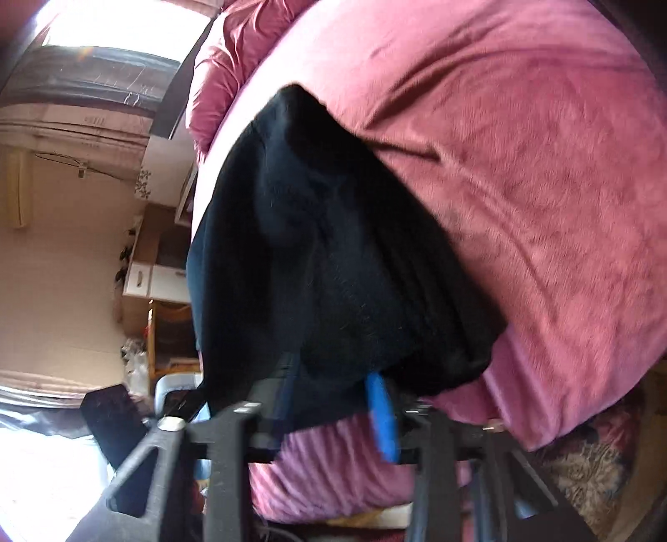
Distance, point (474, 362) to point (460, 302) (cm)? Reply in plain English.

The straight-line distance between point (474, 362) and point (460, 302) is 3.0 cm.

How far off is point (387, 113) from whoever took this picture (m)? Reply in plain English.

Point (387, 113) sits 0.169 m from the camera.

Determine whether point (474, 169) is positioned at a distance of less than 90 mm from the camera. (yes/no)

no

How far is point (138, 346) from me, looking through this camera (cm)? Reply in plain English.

Along the camera's viewing axis, point (138, 346) is 135.1 cm out.

